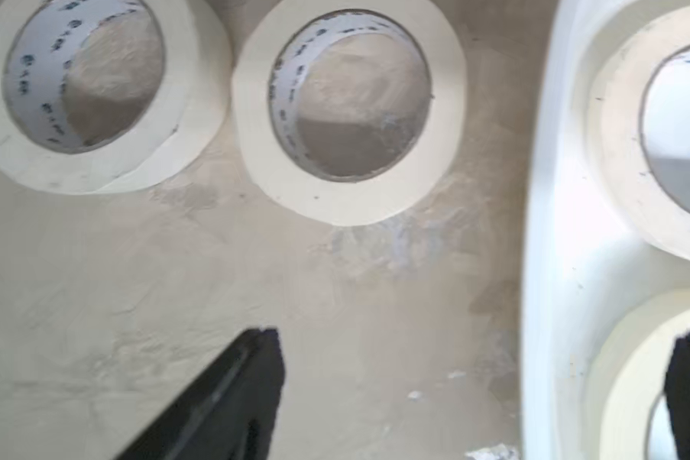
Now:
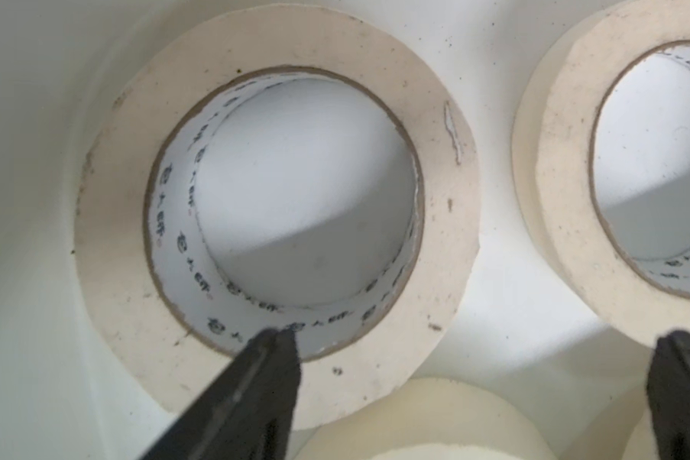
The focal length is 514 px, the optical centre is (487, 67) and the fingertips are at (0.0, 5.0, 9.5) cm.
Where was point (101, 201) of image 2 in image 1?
[625, 77]
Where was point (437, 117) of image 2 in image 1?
out of view
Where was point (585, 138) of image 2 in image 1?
out of view
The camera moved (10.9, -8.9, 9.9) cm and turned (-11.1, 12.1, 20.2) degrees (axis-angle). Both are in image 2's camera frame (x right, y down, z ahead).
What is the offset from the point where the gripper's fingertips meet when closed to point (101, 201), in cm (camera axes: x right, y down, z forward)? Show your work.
Match in image 1: (625, 77)
Lens distortion: small
With the camera's turn undone = (625, 77) rotated by (11.1, -12.1, -20.2) degrees = (495, -50)
Shift in x = 495 - 101 = 394 px
Pixels from centre = 495 - 487 = 8 px
Depth = (focal length * move right - pixels from centre * move ahead) / shift = (514 * 10.9 - 8 * 9.9) / 394 = (5602.6 - 79.2) / 394 = 5523.4 / 394 = 14.0 cm
Right of the camera ≈ -10.5 cm
Down from the camera ≈ 3.4 cm
Offset = (right, down, depth) - fingertips = (-10.5, 3.4, 14.0) - (0.0, 5.0, 9.5) = (-10.5, -1.6, 4.5) cm
Would closing now pinch that exact spot? no
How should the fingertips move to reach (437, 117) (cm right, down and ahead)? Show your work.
Match in image 1: out of view, so can't triangulate
Depth ≈ 15.7 cm
Right of the camera = (x - centre x) * depth / focal length = (437 - 487) * 15.7 / 514 = -1.5 cm
Down from the camera = (y - centre y) * depth / focal length = (117 - 67) * 15.7 / 514 = 1.5 cm
Offset = (right, down, depth) - fingertips = (-1.5, 1.5, 15.7) - (0.0, 5.0, 9.5) = (-1.5, -3.5, 6.2) cm
Would closing now pinch that exact spot? no
